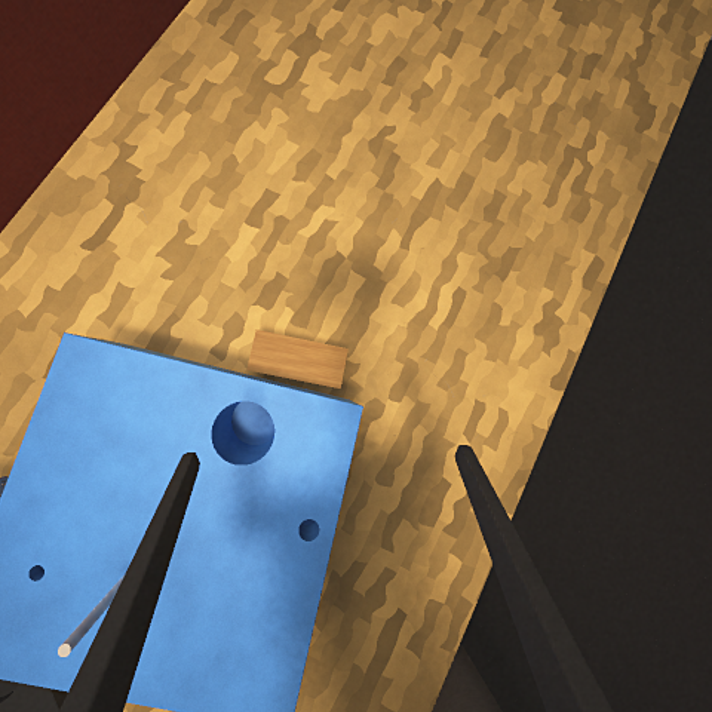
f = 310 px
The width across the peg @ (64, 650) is 0.2 inches.
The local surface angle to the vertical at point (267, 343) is 90 deg.
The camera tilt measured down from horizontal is 79 deg.
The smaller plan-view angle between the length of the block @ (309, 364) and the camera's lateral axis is 11 deg.
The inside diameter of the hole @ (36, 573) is 0.3 inches.
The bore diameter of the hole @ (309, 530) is 0.5 inches.
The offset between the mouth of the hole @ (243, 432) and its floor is 2.4 inches.
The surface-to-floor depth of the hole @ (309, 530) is 0.9 inches.
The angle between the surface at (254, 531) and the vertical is 90 deg.
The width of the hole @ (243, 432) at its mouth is 1.6 inches.
